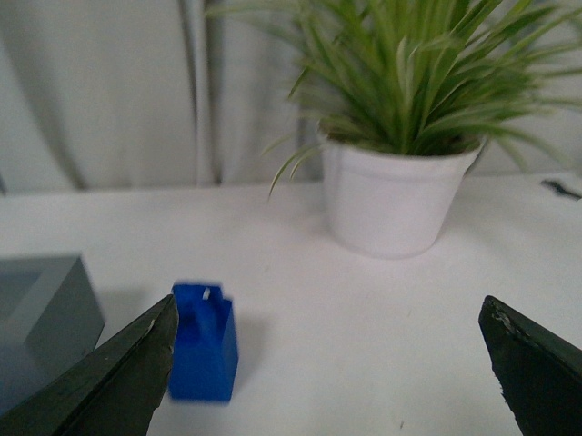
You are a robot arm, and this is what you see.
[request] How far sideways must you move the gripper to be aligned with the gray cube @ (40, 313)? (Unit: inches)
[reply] Just about 6.8 in to the left.
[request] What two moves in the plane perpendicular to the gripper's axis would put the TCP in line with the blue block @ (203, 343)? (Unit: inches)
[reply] You'd move 2.6 in to the left and 4.6 in down.
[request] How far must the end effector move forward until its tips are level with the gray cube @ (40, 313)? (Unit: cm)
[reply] 9.7 cm or so.
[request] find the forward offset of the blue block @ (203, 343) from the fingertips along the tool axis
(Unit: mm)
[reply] Approx. 88 mm.
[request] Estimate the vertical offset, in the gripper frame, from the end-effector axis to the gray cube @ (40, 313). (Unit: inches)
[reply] The up/down move of the end effector in its own frame that lines it up with the gray cube @ (40, 313) is 3.9 in down.
